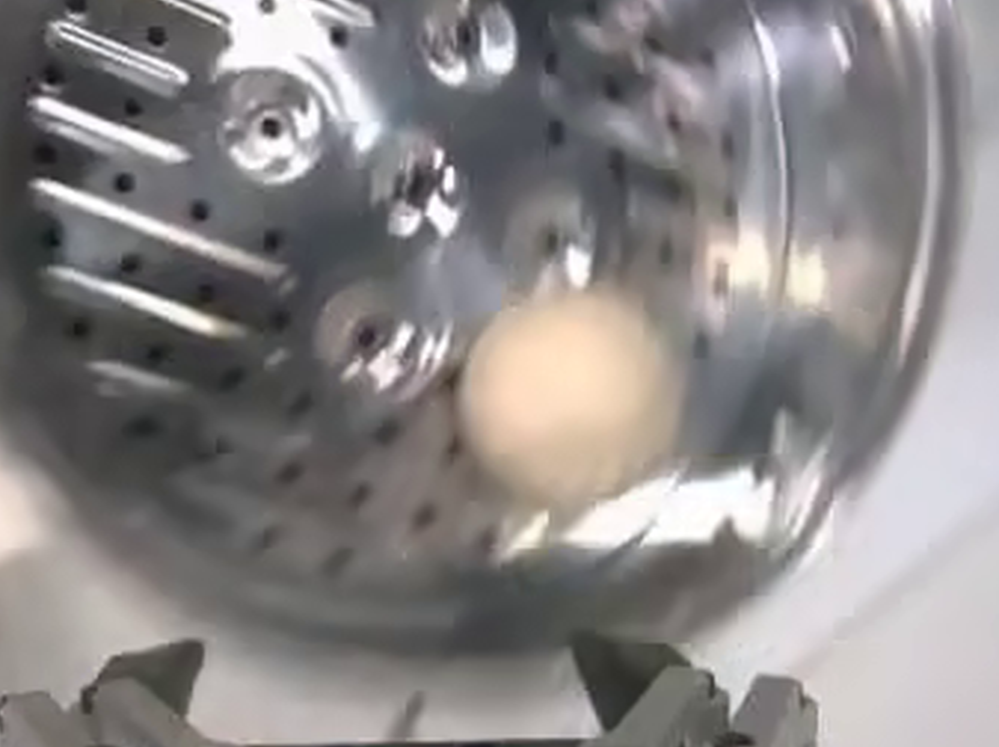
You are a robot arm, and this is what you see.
What's the grasp width for the lone bun? Give it in inches. Just the number. -> 2.9
How far apart, point to point, are the lone bun at column 576, row 383 and the steamer at column 434, row 241? Give it in inches. Just the number. -> 2.8
How far does the camera sit from the lone bun? Give it in inches. Just the number. -> 12.2
